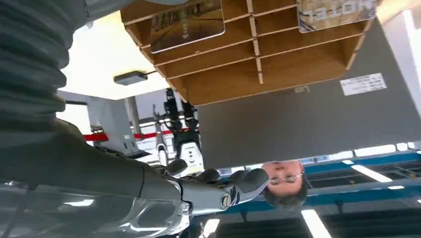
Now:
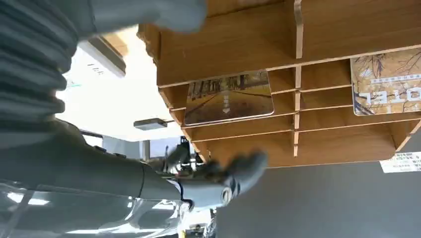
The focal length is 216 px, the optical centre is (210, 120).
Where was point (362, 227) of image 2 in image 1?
[325, 142]
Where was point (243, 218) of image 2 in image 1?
[225, 149]
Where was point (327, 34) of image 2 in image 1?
out of view
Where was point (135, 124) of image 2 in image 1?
[116, 80]
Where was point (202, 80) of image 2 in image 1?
[163, 12]
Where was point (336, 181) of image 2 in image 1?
[304, 108]
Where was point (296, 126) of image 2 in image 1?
[257, 53]
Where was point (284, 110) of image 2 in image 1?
[242, 37]
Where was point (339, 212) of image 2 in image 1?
[307, 133]
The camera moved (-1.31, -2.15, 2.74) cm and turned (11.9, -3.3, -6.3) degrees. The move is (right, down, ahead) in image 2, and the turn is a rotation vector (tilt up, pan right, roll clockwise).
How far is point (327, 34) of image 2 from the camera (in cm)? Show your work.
Match in image 1: out of view, so can't triangulate
Depth by eye: about 13.4 cm
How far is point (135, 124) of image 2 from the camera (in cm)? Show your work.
Match in image 1: (116, 80)
Lens distortion: small
Without the rotation = (116, 80) rotated by (-11.9, 3.3, 6.3) degrees = (135, 117)
Disparity in y = 117 - 124 = -7 px, too small to triangulate
Depth by eye: about 53.5 cm
